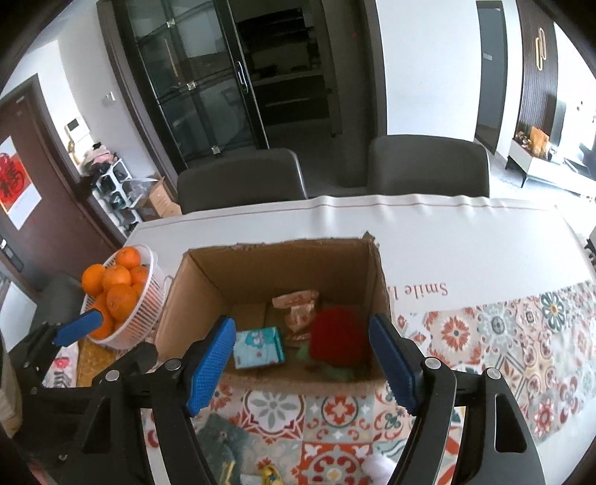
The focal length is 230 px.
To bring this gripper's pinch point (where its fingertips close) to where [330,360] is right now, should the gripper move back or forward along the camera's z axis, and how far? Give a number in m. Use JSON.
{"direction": "forward", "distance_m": 0.124}

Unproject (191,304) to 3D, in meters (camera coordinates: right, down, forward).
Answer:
(-0.143, 0.062, 0.270)

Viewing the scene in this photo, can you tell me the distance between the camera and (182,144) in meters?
1.338

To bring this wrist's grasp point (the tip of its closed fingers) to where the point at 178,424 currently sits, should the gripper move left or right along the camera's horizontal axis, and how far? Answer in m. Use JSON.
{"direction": "left", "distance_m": 0.038}

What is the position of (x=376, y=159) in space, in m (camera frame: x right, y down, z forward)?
(0.182, -0.235, 0.502)

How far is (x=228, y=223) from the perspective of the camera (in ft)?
1.768

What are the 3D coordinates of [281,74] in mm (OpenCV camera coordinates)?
(-277, -2464, 2369)

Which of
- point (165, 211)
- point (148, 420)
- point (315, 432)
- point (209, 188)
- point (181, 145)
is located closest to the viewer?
point (315, 432)

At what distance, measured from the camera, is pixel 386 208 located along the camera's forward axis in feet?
1.558

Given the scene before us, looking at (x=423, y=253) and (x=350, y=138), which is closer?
(x=423, y=253)

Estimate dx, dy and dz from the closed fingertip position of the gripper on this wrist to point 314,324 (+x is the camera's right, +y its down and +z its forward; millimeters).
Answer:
(15, 47, 147)

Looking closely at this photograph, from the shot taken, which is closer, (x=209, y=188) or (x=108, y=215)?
(x=209, y=188)

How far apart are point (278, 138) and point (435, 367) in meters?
2.885

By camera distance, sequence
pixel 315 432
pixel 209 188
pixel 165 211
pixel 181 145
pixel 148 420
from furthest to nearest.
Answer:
1. pixel 165 211
2. pixel 181 145
3. pixel 209 188
4. pixel 148 420
5. pixel 315 432

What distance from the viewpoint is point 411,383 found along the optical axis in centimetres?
6.6

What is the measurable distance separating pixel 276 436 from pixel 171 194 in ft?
5.916

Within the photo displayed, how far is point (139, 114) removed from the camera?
1020mm

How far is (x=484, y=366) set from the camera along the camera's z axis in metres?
0.235

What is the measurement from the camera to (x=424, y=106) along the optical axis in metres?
0.920

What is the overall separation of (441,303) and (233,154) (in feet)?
4.950

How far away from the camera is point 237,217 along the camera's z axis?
547 millimetres

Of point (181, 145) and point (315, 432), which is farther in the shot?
point (181, 145)

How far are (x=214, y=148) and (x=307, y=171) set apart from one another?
0.847 m

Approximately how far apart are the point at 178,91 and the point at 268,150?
117.6cm

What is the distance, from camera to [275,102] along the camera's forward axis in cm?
256.2

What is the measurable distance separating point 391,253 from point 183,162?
1.638m

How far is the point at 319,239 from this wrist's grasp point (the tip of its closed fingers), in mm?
130
